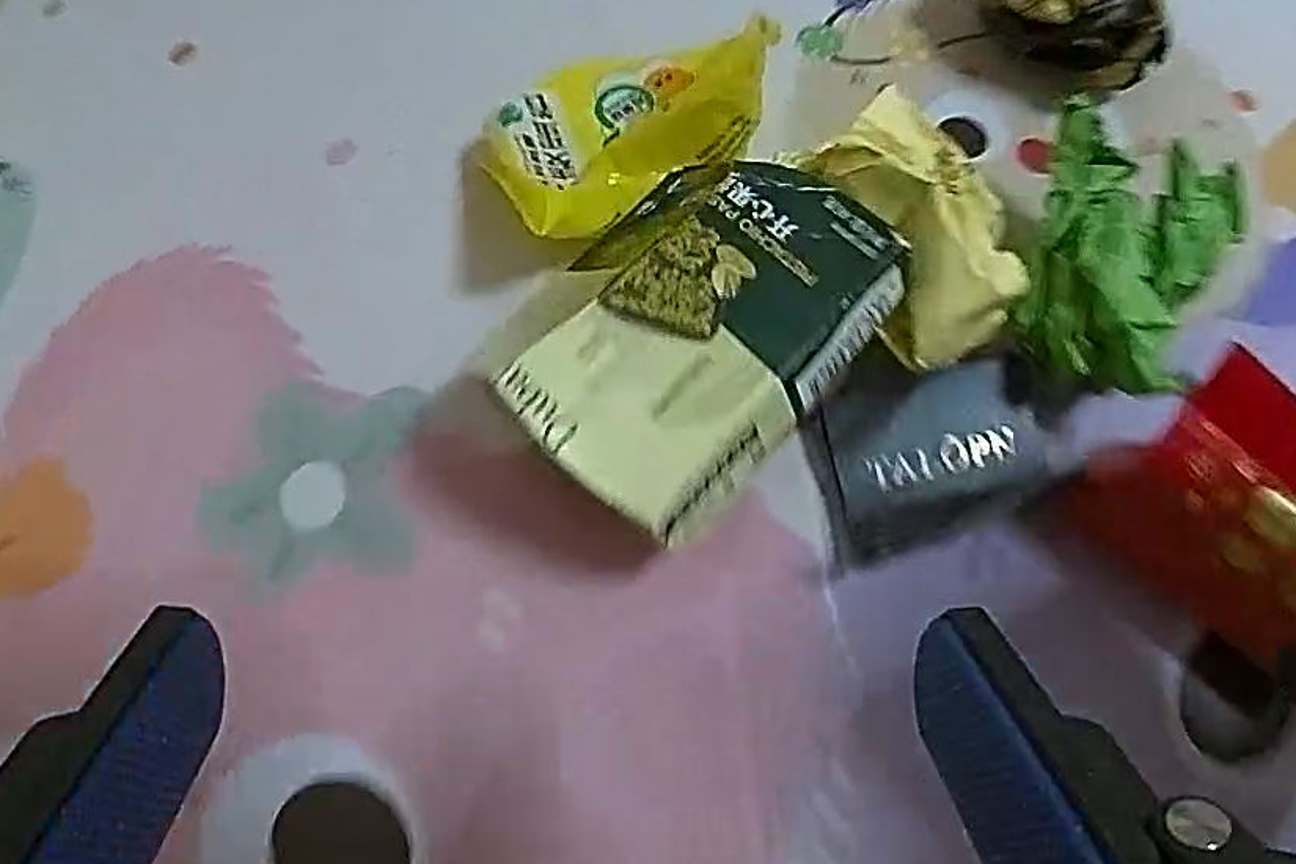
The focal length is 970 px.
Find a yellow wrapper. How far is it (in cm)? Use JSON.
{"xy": [582, 146], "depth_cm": 29.5}
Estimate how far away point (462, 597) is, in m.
0.26
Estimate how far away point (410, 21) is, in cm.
36.5
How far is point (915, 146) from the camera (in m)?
0.25
